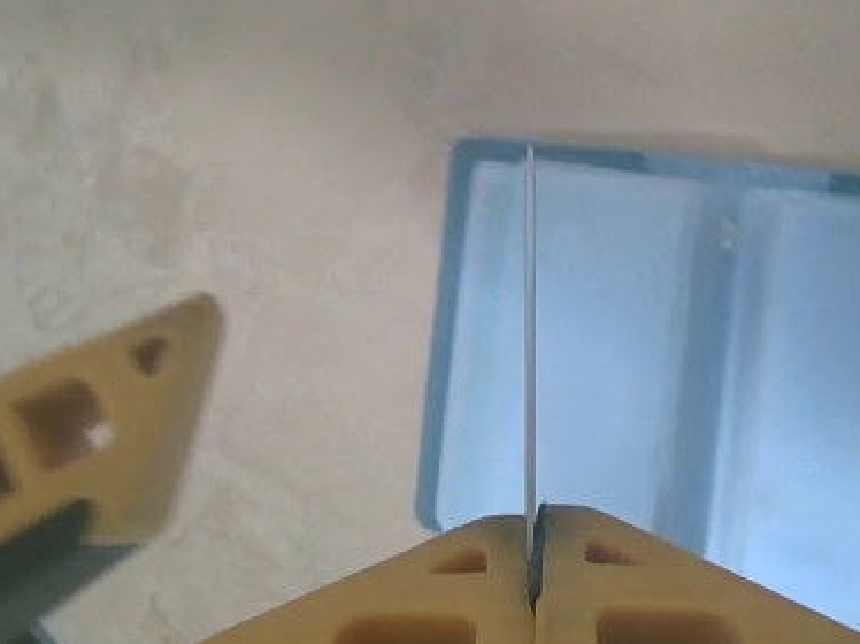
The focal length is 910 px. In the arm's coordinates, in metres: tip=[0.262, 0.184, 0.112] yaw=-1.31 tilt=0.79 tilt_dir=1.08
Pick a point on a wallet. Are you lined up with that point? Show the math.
Wallet: pixel (817, 373)
Going straight down, the gripper lands at: (852, 424)
Offset right in the image ≈ -0.007 m
Offset up in the image ≈ 0.009 m
Image right, in the arm's axes = (cos(yaw), sin(yaw)) = (cos(-1.31), sin(-1.31)) = (0.258, -0.966)
Image up, in the arm's axes = (-sin(yaw), cos(yaw)) = (0.966, 0.258)
Move = offset right · image right + offset up · image up = -0.007 · (0.258, -0.966) + 0.009 · (0.966, 0.258) = (0.007, 0.009) m
Goal = tip + move = (0.262, 0.184) + (0.007, 0.009) = (0.269, 0.193) m
Distance to move = √(0.007² + 0.009²) = 0.011 m
Lined up (within 0.02 m)? 0.011 < 0.02, so yes
